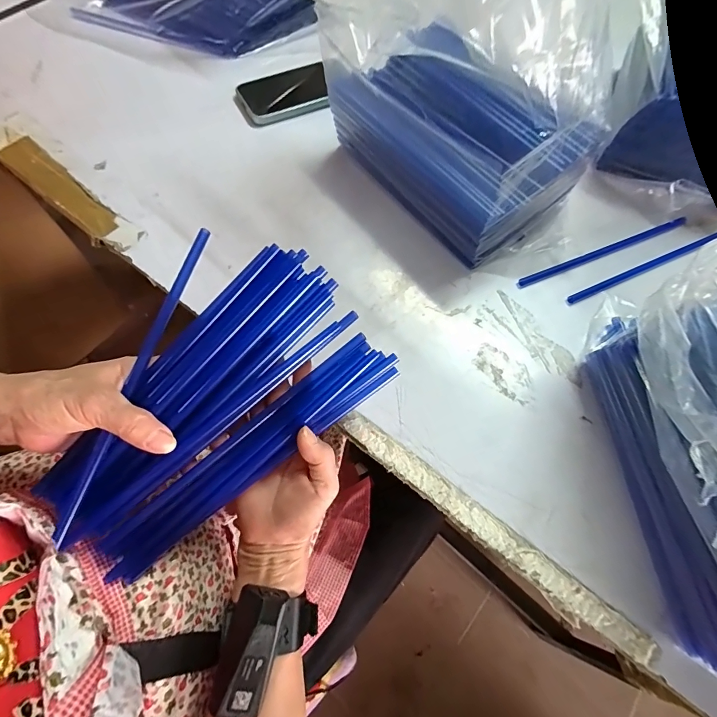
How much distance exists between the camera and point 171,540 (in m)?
0.280

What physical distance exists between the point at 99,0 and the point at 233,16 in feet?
0.605

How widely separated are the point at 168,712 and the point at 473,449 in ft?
0.989

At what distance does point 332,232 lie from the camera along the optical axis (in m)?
0.449

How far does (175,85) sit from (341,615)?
685mm

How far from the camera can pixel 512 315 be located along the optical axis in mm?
416

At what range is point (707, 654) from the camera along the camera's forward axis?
0.898 ft

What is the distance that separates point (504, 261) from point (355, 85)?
251mm

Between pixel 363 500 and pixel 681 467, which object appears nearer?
pixel 681 467

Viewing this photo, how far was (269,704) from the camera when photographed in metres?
0.262

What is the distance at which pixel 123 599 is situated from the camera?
27.3 cm

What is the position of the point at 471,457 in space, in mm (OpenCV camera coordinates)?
(105, 92, 353)

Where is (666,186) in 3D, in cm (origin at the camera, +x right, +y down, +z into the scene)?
(39.7, -22.1, 49.2)

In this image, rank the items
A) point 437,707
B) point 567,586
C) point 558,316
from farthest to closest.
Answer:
point 437,707 → point 558,316 → point 567,586

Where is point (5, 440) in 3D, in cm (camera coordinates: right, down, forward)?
(-24.2, 5.6, 26.2)

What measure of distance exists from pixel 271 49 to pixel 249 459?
60.7 centimetres

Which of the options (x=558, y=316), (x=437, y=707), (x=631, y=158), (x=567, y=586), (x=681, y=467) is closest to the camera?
(x=681, y=467)

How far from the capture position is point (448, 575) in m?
1.005

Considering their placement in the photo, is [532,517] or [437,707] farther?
[437,707]

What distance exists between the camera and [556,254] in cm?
44.3

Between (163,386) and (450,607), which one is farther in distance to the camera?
(450,607)

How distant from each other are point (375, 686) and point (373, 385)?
0.910 meters

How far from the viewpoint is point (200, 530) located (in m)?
0.342
